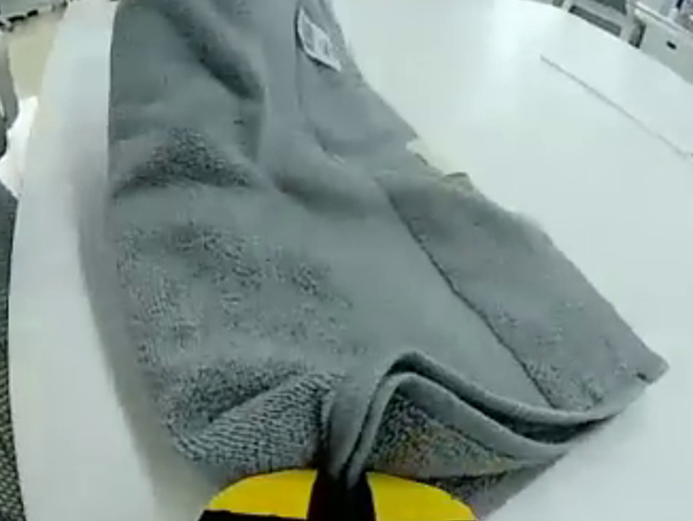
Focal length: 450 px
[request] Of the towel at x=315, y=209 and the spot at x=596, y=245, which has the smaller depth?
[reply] the towel at x=315, y=209
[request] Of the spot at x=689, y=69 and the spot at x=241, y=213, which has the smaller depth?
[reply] the spot at x=241, y=213
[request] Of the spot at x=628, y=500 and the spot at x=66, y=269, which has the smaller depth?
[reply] the spot at x=628, y=500
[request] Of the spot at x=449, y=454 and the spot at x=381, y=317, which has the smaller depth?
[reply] the spot at x=449, y=454
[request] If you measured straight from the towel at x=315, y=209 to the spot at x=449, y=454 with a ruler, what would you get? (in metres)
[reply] 0.115 metres
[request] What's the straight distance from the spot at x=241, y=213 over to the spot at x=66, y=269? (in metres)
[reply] 0.082 metres
